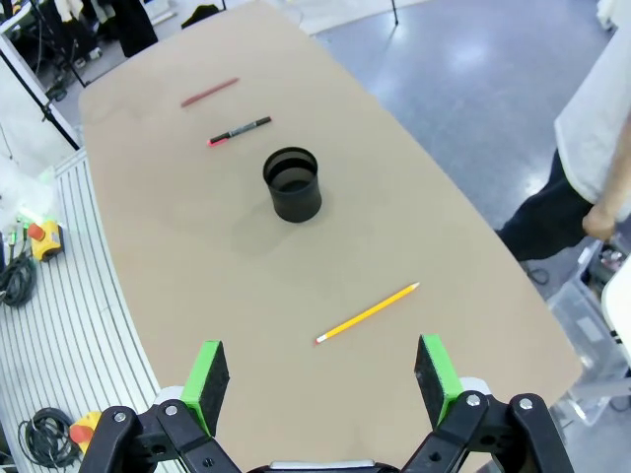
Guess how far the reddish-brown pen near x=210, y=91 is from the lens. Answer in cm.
Around 72.7 cm
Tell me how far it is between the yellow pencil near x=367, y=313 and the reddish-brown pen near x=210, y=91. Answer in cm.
Around 58.0 cm
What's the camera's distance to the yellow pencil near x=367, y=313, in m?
Around 0.522 m
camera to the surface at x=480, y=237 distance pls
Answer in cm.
Around 55.9 cm
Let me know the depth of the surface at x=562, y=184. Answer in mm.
Around 747 mm
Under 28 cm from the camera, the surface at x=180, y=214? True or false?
False
